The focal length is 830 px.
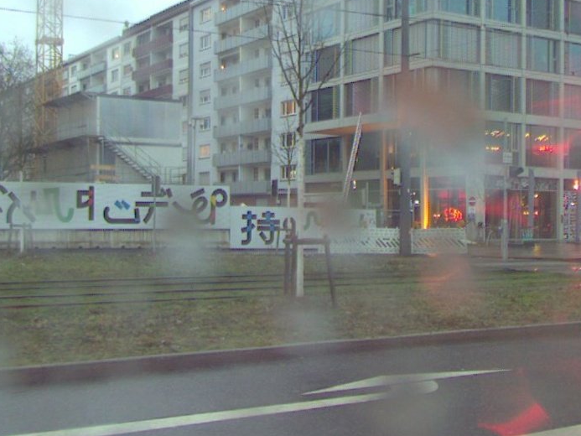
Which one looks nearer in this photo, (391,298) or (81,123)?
(391,298)

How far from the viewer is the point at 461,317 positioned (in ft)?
34.8

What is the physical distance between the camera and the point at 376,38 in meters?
60.5

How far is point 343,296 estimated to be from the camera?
1404 cm

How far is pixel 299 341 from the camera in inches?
330

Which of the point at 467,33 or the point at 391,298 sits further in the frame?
the point at 467,33

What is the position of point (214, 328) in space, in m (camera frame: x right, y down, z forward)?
(-0.88, 1.20, 9.35)

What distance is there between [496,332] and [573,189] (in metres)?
53.6

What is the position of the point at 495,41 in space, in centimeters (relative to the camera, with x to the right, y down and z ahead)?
(1454, -1219, 6091)

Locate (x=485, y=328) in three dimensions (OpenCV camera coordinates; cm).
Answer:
(221, 122, 981)

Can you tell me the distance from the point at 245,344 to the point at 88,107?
1806 inches

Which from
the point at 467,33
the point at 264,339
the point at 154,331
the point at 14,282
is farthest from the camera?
the point at 467,33

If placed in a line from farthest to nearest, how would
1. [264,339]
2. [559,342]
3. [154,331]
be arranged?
[559,342] > [154,331] > [264,339]

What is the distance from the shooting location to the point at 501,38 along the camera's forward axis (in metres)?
61.0

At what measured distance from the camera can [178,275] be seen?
18.7 m

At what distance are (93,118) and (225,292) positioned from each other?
38.4 metres

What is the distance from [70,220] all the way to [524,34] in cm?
3938

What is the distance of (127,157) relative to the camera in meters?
52.0

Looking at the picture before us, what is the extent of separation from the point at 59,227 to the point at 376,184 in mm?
34841

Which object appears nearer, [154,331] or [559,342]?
[154,331]

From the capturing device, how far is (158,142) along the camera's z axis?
175 ft

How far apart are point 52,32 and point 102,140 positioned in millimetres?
18172

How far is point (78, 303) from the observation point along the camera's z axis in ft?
42.0
